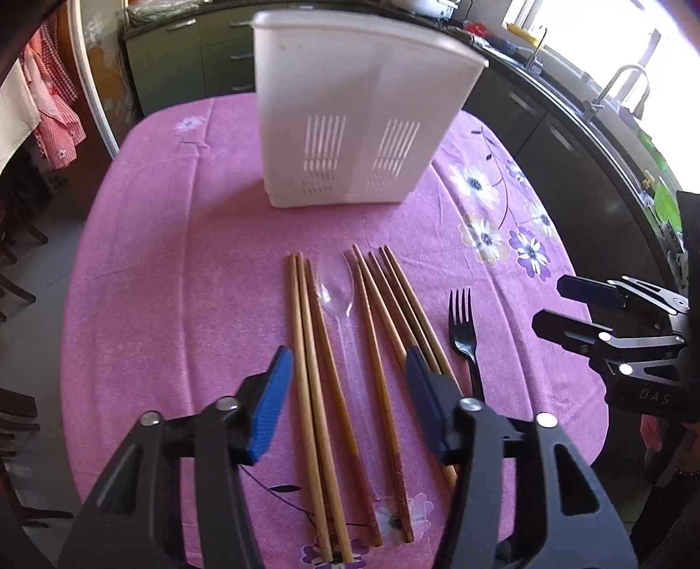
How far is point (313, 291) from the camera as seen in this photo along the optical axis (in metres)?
0.196

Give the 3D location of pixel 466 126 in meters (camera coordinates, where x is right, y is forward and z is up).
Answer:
(0.197, 0.358, 0.267)

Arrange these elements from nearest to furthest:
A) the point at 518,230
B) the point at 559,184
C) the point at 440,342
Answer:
the point at 440,342
the point at 518,230
the point at 559,184

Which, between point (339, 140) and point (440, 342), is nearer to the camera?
point (339, 140)

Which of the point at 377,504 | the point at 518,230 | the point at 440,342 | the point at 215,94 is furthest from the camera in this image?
the point at 215,94

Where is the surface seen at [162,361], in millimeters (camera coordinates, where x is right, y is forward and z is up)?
(-133, 156, -54)

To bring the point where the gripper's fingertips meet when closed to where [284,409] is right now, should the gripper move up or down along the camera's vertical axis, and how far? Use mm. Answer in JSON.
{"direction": "down", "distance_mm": 46}

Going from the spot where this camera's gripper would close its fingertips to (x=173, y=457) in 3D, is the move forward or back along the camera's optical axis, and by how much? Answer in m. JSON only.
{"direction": "back", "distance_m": 0.075}

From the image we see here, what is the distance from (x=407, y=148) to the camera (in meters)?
0.180

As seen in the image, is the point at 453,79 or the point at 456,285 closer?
the point at 453,79

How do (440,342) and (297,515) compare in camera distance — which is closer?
(297,515)

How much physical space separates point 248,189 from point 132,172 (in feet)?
0.537

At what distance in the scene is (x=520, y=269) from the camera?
247 millimetres

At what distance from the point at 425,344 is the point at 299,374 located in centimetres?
9.4

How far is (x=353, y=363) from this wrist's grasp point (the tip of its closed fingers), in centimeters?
5.5

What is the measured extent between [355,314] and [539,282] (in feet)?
0.708

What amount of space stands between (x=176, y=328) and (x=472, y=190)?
0.332 m

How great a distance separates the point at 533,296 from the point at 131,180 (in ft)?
1.515

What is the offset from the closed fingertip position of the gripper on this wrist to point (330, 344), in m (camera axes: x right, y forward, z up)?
(-0.011, 0.054, -0.005)

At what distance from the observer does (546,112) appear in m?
0.508

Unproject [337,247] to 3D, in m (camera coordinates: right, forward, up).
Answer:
(-0.008, 0.217, 0.032)

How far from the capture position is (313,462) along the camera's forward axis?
14.7 centimetres

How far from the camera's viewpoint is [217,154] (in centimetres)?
24.2

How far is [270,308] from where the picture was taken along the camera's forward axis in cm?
18.7

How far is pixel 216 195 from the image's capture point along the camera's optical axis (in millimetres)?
219

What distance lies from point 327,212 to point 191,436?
0.669 ft

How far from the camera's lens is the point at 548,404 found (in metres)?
0.190
